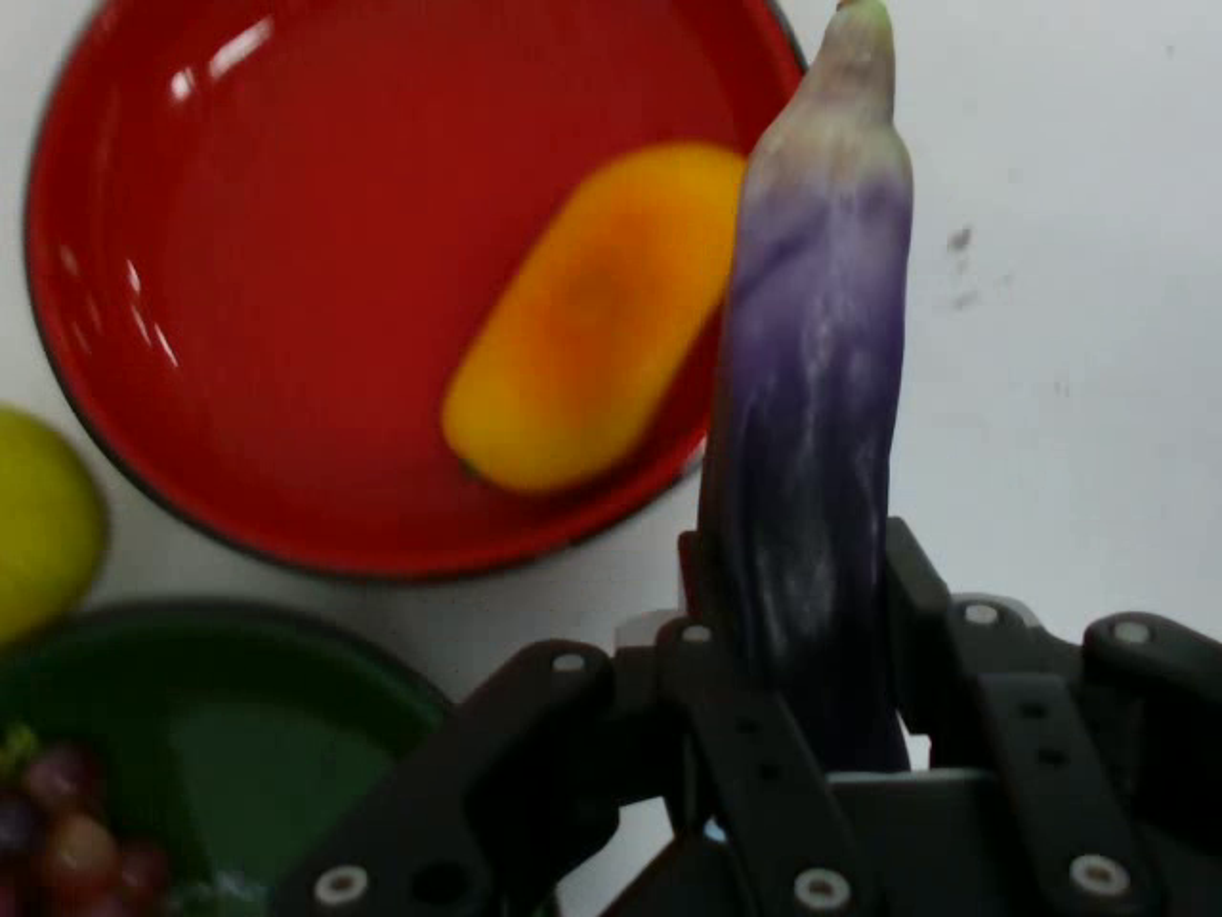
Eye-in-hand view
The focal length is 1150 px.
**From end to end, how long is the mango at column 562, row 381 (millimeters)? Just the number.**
112

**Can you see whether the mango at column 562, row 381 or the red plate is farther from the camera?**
red plate

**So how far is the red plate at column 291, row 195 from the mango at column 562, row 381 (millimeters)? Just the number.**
120

